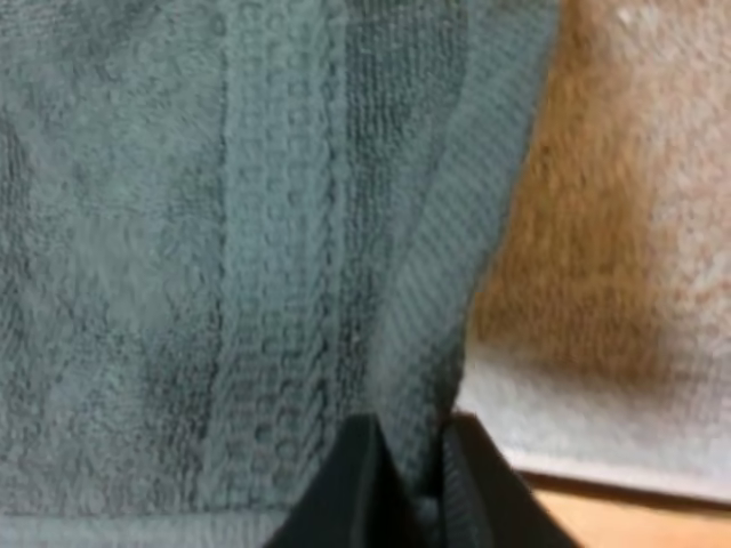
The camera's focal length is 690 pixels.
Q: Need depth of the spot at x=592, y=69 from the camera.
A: 22.8 centimeters
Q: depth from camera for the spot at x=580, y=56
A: 22.7 centimeters
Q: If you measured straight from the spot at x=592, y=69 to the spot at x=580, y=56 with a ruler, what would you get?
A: 0.6 centimeters
